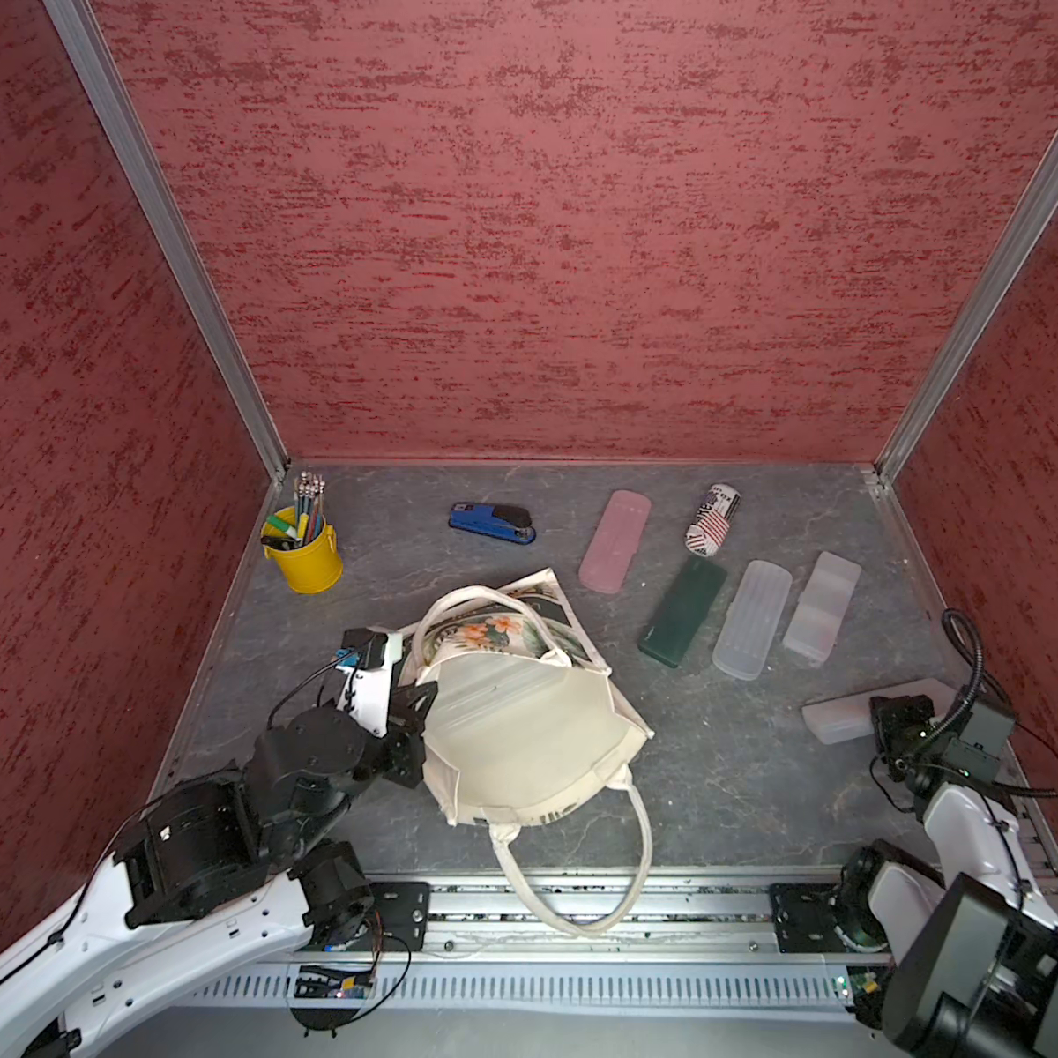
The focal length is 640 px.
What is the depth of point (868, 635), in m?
1.01
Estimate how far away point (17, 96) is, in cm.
66.5
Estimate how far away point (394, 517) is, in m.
1.15
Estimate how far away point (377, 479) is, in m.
1.21
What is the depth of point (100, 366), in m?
0.78
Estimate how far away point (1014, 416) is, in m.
0.94
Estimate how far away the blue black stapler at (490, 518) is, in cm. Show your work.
True span ~ 15.8 cm
Edges: (446, 509), (533, 526)
Span in the image = sqrt((533 - 446)**2 + (526 - 509)**2) = 89 px
Depth = focal length * true span / span in the image = 640 * 15.8 / 89 = 113.6 cm
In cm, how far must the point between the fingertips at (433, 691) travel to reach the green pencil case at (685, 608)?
49.9
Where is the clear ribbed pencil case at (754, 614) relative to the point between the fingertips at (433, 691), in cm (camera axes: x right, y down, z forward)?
44.5, -3.1, 34.8
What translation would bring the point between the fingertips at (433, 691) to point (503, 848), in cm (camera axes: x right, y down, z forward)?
7.1, 18.3, 3.6
